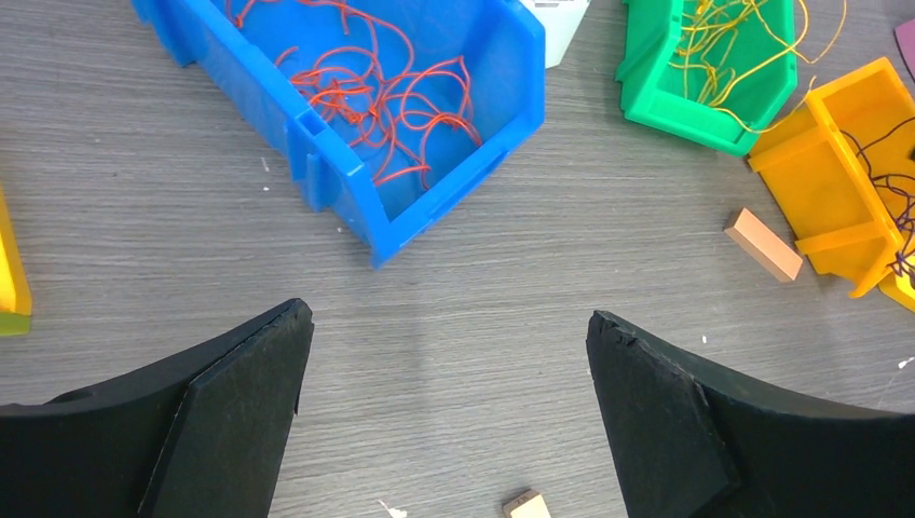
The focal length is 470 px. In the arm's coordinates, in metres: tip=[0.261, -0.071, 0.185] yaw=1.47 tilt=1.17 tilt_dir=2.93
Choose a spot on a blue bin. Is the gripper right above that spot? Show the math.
Blue bin: at (485, 29)
Where the gripper would land: (380, 356)
Error right in the picture ≈ 0.044 m
Error up in the picture ≈ 0.192 m
Picture right, in the arm's axes = (cos(yaw), sin(yaw)) = (cos(1.47), sin(1.47)) = (0.101, 0.995)
Picture up, in the arm's axes = (-sin(yaw), cos(yaw)) = (-0.995, 0.101)
Move = error right × picture right + error up × picture up = 0.044 × (0.101, 0.995) + 0.192 × (-0.995, 0.101) = (-0.187, 0.063) m
Goal = tip + move = (0.261, -0.071) + (-0.187, 0.063) = (0.074, -0.008) m
Distance to move = √((-0.187)² + 0.063²) = 0.197 m
Lined up (within 0.02 m)? 0.197 ≥ 0.02, so no
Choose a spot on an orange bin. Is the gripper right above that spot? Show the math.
Orange bin: at (808, 166)
Where the gripper would land: (380, 356)
Error right in the picture ≈ 0.355 m
Error up in the picture ≈ 0.166 m
Picture right, in the arm's axes = (cos(yaw), sin(yaw)) = (cos(1.47), sin(1.47)) = (0.101, 0.995)
Picture up, in the arm's axes = (-sin(yaw), cos(yaw)) = (-0.995, 0.101)
Move = error right × picture right + error up × picture up = 0.355 × (0.101, 0.995) + 0.166 × (-0.995, 0.101) = (-0.129, 0.370) m
Goal = tip + move = (0.261, -0.071) + (-0.129, 0.370) = (0.132, 0.299) m
Distance to move = √((-0.129)² + 0.370²) = 0.392 m
Lined up (within 0.02 m)? 0.392 ≥ 0.02, so no
